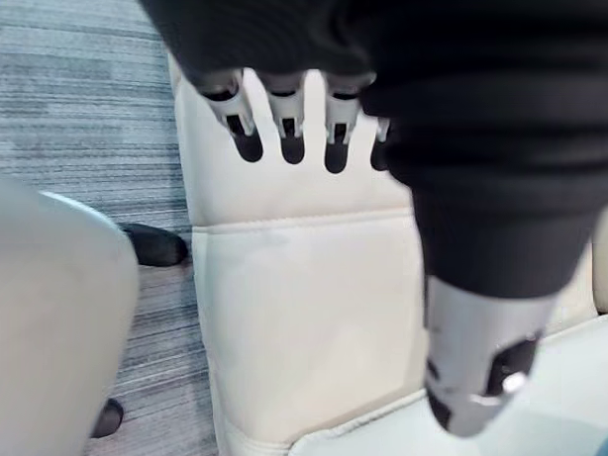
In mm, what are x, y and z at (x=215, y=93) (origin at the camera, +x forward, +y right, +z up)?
(98, -28, 43)

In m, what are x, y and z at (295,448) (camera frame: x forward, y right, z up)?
(0.277, -0.008, -0.208)

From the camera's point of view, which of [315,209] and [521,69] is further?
[315,209]

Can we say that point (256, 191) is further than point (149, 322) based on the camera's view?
No

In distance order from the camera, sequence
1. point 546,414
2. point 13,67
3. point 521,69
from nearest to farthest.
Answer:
point 521,69 → point 546,414 → point 13,67

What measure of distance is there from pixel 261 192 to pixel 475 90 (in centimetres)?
27.7

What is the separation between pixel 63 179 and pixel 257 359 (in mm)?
479

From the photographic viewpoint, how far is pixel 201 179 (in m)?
0.324

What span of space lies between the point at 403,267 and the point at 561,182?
0.994ft

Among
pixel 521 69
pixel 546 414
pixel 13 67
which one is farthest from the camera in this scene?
pixel 13 67

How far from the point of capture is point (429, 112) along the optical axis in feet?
0.148

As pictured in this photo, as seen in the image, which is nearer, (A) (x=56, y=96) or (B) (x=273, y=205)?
(B) (x=273, y=205)

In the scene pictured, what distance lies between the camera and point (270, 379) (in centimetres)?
29.4

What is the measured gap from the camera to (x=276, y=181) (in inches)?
12.07

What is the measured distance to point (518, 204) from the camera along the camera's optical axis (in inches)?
1.57

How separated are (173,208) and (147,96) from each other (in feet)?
0.681

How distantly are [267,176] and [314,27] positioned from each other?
0.259 metres

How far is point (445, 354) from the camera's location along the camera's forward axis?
61 millimetres

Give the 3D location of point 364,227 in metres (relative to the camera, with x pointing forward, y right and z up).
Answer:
(0.318, 0.065, 0.001)

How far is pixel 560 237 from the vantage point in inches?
1.75

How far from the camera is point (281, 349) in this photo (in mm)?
298

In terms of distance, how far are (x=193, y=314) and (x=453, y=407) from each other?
59.4cm

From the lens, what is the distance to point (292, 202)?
0.307 metres
